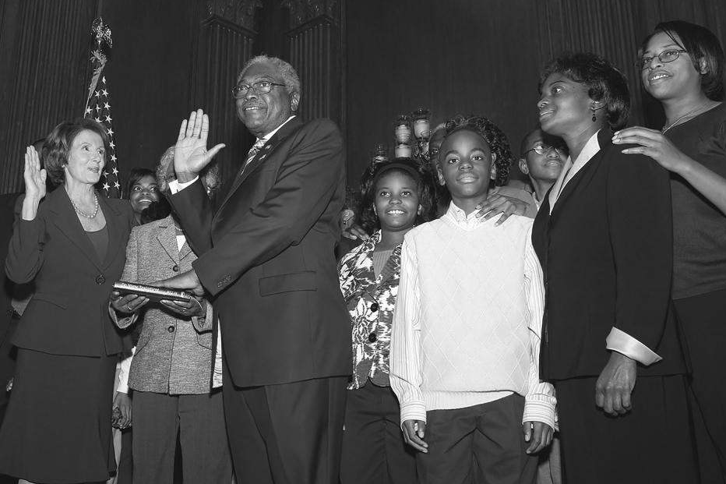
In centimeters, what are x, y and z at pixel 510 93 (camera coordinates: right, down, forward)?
(97, -98, 435)

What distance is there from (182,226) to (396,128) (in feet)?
8.92

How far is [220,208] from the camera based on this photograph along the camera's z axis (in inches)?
84.9

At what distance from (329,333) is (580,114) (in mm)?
1117

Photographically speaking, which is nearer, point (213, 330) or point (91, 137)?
point (213, 330)

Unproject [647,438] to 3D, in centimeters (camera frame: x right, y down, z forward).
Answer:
(72, 50, 166)

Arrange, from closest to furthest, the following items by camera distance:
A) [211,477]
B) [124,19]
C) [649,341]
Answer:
[649,341]
[211,477]
[124,19]

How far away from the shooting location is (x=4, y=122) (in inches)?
178

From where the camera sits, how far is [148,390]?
2537 mm

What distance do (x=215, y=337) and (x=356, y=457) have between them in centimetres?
78

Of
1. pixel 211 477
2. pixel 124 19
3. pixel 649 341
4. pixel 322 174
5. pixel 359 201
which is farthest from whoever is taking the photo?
pixel 124 19

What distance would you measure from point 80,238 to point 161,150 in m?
2.30

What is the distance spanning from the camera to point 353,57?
213 inches

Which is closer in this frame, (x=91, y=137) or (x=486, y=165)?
(x=486, y=165)

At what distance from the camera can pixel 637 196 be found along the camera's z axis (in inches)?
69.4

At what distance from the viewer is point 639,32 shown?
3698 mm

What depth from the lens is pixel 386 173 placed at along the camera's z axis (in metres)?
2.96

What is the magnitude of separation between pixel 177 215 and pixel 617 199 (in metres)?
1.42

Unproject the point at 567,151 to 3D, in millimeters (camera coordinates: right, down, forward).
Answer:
(931, -412, 3002)

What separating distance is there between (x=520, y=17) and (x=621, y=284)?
3.09 metres

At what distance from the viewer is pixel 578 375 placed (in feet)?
5.82

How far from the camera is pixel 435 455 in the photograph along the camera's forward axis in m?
2.04

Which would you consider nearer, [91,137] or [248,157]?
[248,157]
